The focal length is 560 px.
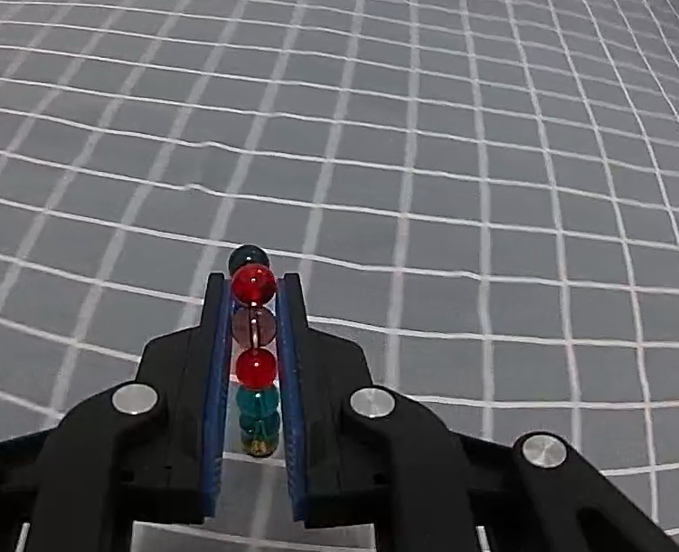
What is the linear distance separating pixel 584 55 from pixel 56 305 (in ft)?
1.551

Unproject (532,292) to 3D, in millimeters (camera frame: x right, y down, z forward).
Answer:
(108, 13, 300)

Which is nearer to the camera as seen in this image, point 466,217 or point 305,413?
point 305,413

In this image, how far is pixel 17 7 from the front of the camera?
39.0 cm

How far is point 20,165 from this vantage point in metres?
0.298

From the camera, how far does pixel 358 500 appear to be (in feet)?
0.228

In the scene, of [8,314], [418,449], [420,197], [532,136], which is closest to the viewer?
[418,449]

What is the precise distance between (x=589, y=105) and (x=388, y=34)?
179 mm

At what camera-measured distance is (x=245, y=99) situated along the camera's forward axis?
14.12 inches

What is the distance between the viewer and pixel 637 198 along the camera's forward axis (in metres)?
0.351

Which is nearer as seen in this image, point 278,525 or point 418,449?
point 418,449

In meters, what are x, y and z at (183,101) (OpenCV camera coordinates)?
(-0.104, -0.115, 0.349)

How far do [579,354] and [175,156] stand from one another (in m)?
0.260

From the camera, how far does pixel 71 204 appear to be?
288mm

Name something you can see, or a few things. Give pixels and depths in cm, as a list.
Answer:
- bed (334, 38): 41.2 cm

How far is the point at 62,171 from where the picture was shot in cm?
30.0

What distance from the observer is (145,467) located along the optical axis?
0.068 meters

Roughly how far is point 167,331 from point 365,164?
6.22 inches
